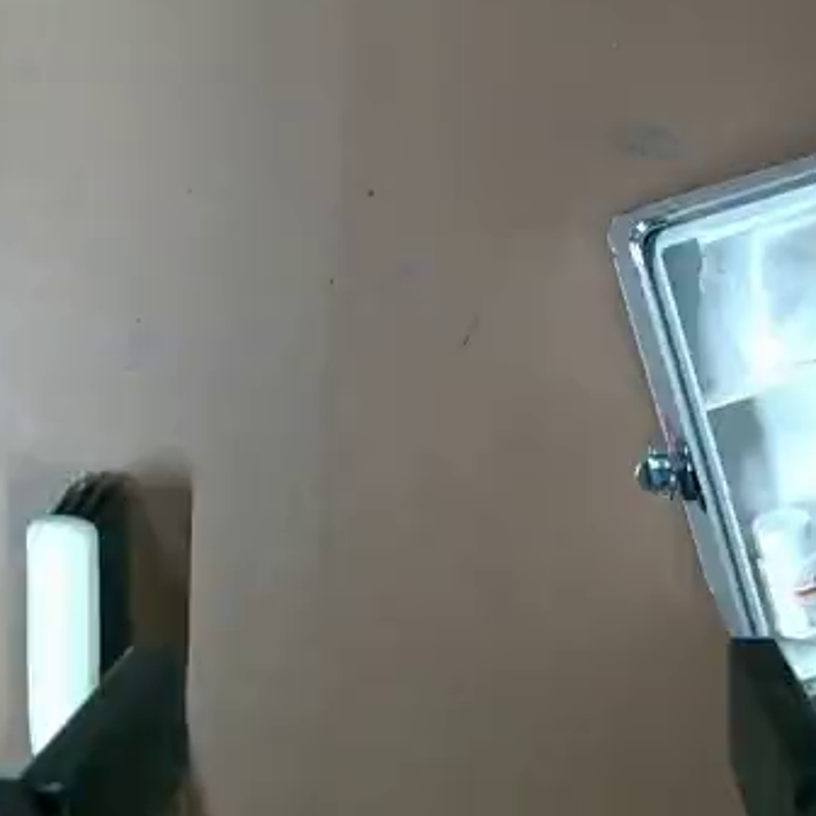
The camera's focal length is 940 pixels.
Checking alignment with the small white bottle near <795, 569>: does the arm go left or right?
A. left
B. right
B.
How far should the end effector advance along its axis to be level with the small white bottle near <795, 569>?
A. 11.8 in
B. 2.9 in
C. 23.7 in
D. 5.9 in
A.
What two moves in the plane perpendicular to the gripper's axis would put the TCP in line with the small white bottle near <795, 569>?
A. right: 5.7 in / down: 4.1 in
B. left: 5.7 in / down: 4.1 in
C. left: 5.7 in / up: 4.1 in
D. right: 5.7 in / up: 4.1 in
A.
